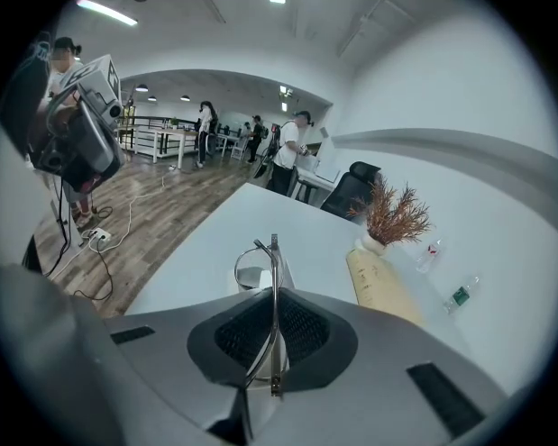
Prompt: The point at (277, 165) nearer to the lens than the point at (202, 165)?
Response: Yes.

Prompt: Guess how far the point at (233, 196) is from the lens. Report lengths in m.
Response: Somewhere near 0.46 meters.

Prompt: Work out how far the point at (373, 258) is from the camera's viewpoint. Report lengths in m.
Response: 0.34 meters or so.

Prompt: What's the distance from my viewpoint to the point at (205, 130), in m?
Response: 2.45 meters.

